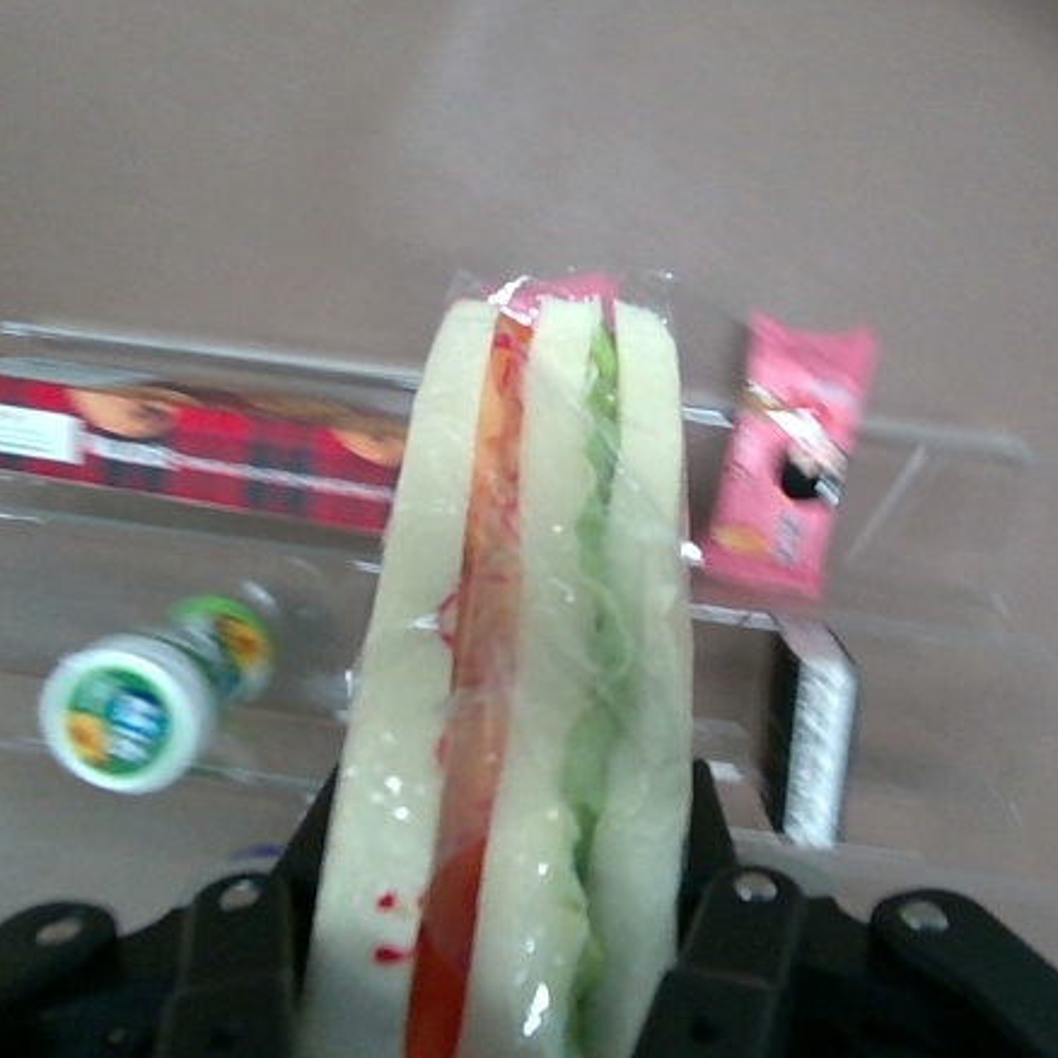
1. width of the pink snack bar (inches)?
About 2.1 inches
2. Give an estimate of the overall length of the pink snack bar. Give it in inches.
About 4.6 inches
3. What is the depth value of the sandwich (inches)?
About 4.3 inches
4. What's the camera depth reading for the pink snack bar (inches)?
About 16.2 inches
